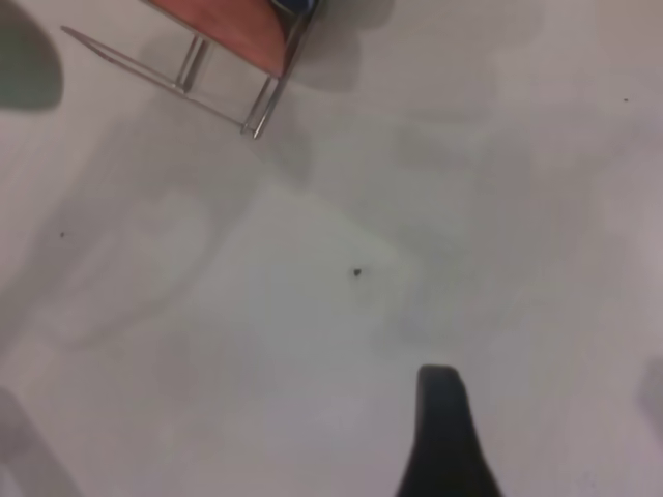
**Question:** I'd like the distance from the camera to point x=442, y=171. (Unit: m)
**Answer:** about 0.318 m

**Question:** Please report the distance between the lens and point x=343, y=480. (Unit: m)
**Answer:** about 0.320 m

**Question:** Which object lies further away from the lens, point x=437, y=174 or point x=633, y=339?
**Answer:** point x=437, y=174

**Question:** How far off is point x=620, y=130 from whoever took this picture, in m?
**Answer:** about 0.272 m

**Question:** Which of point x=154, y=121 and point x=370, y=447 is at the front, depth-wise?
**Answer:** point x=370, y=447

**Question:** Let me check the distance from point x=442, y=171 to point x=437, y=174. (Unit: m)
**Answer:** about 0.003 m

